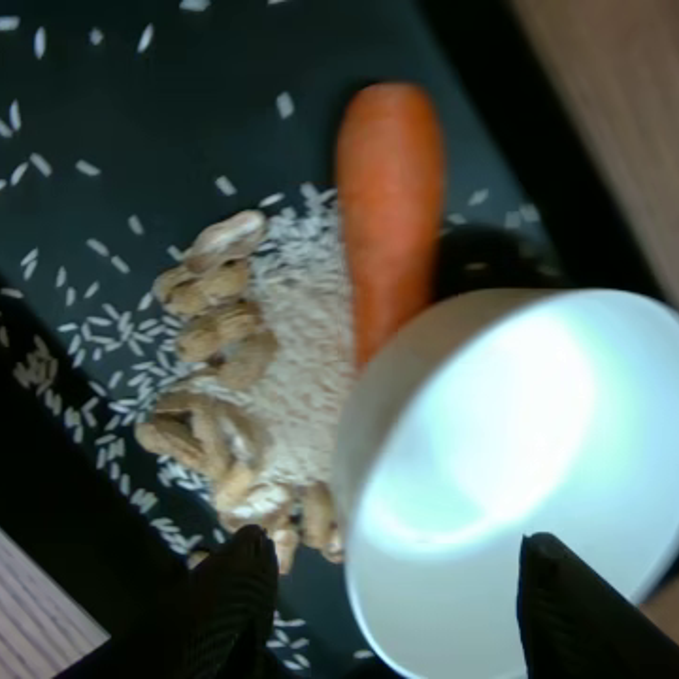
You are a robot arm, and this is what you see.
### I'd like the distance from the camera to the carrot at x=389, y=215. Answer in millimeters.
roughly 180mm

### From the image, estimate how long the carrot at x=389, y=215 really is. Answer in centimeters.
roughly 7.3cm

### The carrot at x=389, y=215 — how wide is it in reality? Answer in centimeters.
roughly 3.0cm

